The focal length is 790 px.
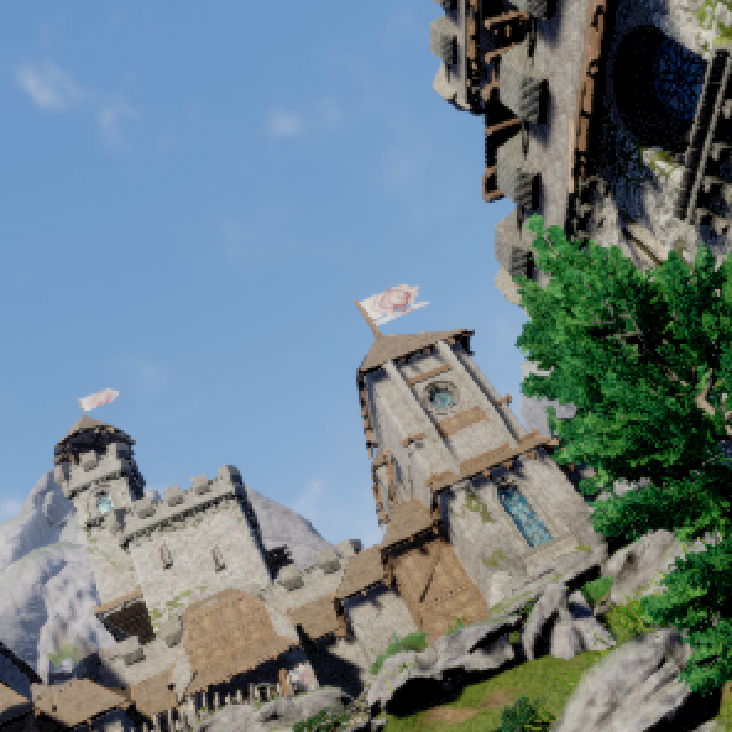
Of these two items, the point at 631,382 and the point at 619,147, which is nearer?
the point at 631,382

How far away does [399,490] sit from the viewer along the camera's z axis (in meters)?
46.5

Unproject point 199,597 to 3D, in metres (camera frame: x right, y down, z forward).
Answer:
(-13.35, 19.04, 64.76)

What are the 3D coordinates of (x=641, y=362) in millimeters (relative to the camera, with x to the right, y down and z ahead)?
(3314, -24, 9211)

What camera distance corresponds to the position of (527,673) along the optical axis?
23.9m

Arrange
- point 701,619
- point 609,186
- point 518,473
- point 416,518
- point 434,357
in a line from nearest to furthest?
point 701,619 < point 609,186 < point 518,473 < point 416,518 < point 434,357

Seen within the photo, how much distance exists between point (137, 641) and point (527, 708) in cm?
4841

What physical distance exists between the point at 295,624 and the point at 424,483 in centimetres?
995

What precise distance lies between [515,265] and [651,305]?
18566mm

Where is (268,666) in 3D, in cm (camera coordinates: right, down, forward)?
(-482, 1535, 3979)

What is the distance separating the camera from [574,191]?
2135 cm

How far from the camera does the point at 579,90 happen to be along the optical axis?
20.5 m

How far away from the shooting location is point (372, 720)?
77.1 ft

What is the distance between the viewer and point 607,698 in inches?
476

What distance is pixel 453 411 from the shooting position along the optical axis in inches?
1653

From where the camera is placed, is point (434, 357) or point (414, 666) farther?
point (434, 357)

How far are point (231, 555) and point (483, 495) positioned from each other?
34978 mm

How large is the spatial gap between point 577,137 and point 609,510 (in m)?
14.8

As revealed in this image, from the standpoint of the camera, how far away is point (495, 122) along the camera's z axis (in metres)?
34.8

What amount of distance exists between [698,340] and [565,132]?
15394 mm

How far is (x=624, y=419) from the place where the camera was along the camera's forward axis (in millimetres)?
8074

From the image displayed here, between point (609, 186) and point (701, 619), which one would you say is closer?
point (701, 619)

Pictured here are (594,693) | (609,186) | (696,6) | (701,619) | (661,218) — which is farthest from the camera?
(609,186)
